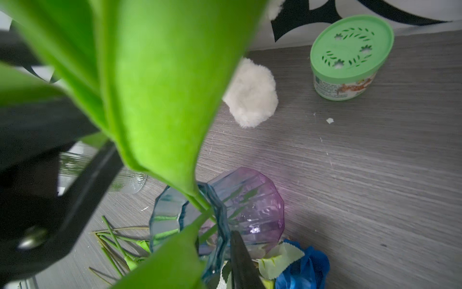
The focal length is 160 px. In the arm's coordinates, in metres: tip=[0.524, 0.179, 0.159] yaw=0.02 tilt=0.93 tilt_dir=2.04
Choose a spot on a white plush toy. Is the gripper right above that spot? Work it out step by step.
White plush toy: pixel (251, 96)
Where the gripper would land: (223, 237)
Offset right in the image ≈ 0.002 m
Offset up in the image ≈ 0.127 m
Image right, in the arm's axes = (cos(yaw), sin(yaw)) = (cos(0.02), sin(0.02)) = (1.000, 0.020)
Image up, in the arm's axes = (-sin(yaw), cos(yaw)) = (-0.020, 1.000)
Move = offset right * image right + offset up * image up = 0.002 * (1.000, 0.020) + 0.127 * (-0.020, 1.000) = (-0.001, 0.127) m
New position = tip + move = (0.524, 0.179) + (-0.001, 0.127) = (0.523, 0.306) m
Length of the move = sqrt((-0.001)^2 + 0.127^2) = 0.127 m
Lined up (within 0.02 m)? 0.127 >= 0.02, so no
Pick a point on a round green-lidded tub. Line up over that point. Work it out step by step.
Round green-lidded tub: pixel (352, 47)
Where the gripper would land: (223, 237)
Offset right in the image ≈ 0.104 m
Offset up in the image ≈ 0.159 m
Image right, in the arm's axes = (cos(yaw), sin(yaw)) = (cos(0.02), sin(0.02)) = (1.000, 0.020)
Image up, in the arm's axes = (-sin(yaw), cos(yaw)) = (-0.020, 1.000)
Move = offset right * image right + offset up * image up = 0.104 * (1.000, 0.020) + 0.159 * (-0.020, 1.000) = (0.101, 0.161) m
New position = tip + move = (0.524, 0.179) + (0.101, 0.161) = (0.625, 0.340) m
Length of the move = sqrt(0.101^2 + 0.161^2) = 0.190 m
Already lined up (within 0.02 m)? 0.190 >= 0.02, so no
